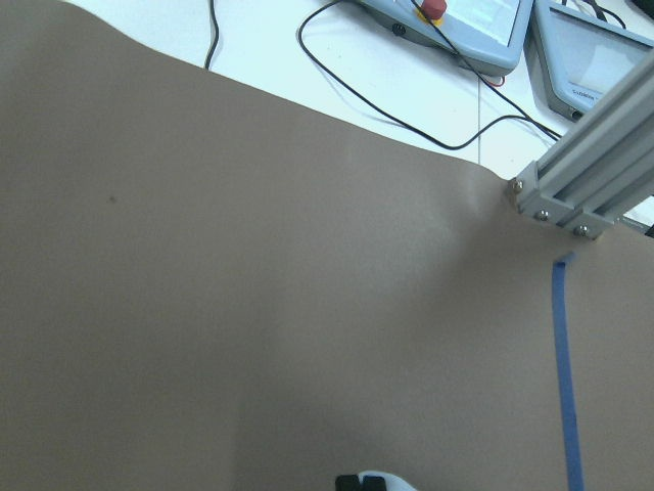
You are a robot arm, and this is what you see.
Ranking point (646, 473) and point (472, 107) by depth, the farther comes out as point (472, 107).
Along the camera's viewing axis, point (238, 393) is 223 millimetres out.
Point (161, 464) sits 200 millimetres from the camera.
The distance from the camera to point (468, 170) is 343 millimetres.
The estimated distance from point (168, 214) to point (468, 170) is 210 millimetres.
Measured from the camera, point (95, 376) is 209 millimetres away.
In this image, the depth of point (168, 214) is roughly 258 millimetres.
